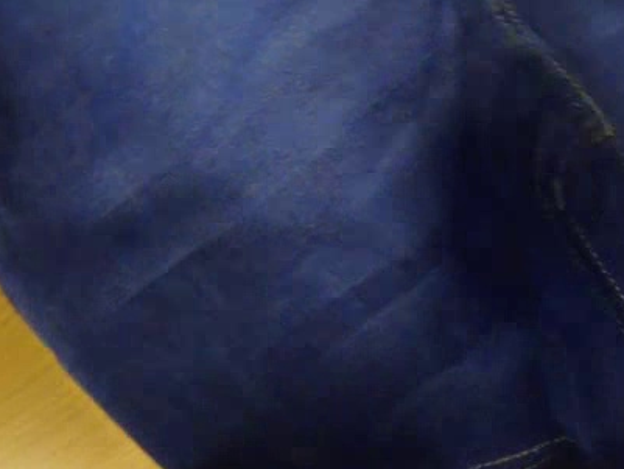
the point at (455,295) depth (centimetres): 12
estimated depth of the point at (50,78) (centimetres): 11
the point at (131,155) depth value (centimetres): 11
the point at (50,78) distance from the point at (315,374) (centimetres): 11
